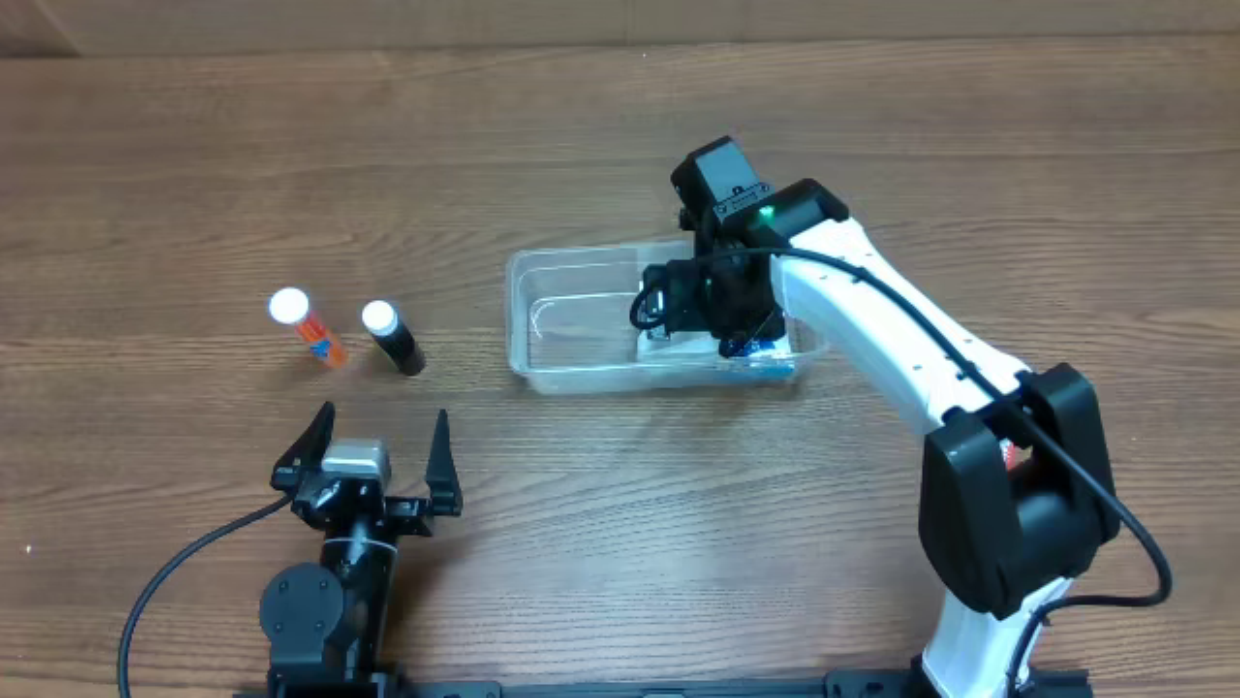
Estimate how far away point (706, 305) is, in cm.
76.1
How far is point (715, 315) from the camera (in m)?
0.76
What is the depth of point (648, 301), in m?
0.79
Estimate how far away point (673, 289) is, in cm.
77.7
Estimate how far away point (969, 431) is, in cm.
46.0
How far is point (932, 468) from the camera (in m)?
0.47
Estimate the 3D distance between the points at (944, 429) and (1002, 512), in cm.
5.4
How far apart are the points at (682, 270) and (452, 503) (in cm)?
28.1
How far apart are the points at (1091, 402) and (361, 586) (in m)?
0.51
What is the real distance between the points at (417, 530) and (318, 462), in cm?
10.8
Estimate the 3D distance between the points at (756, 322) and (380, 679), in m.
0.42
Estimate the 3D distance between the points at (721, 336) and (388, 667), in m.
0.39
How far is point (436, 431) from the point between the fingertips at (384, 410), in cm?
5.7
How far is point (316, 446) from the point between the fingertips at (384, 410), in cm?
6.4
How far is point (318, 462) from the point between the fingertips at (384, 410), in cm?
7.0
